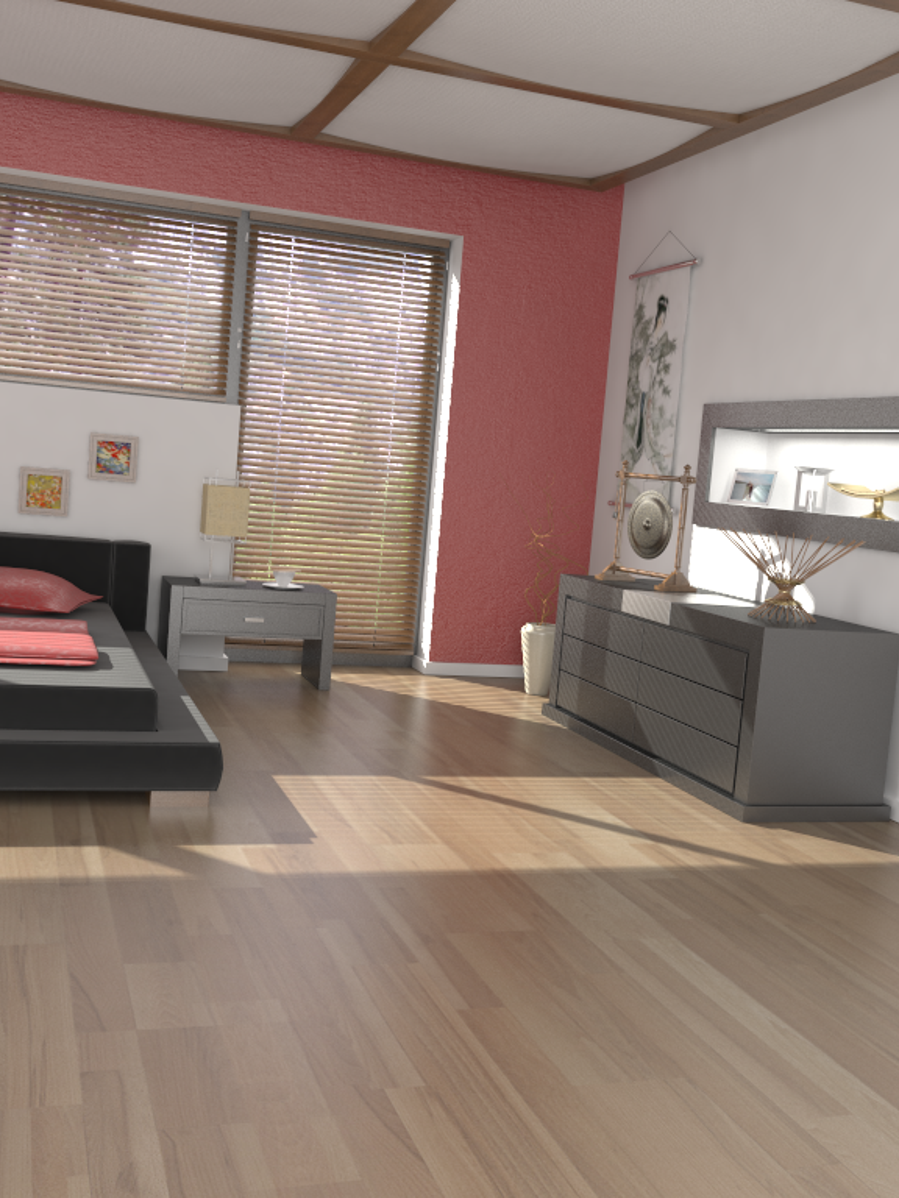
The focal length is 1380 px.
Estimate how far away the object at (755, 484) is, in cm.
569.1
